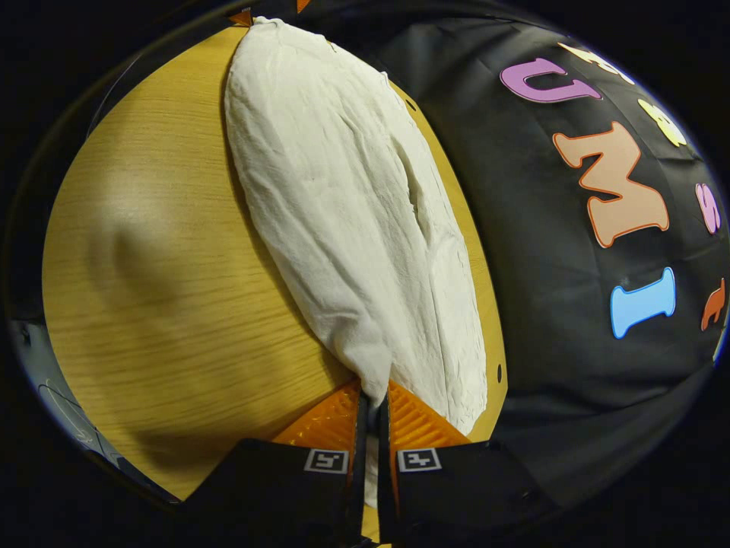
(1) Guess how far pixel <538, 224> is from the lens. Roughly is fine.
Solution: 20 in.
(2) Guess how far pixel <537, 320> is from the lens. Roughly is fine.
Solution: 21 in.
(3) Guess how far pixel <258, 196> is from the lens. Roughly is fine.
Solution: 4 in.
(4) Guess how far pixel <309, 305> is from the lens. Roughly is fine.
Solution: 5 in.
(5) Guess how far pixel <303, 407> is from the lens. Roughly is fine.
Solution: 4 in.
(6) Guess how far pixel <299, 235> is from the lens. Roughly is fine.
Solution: 5 in.
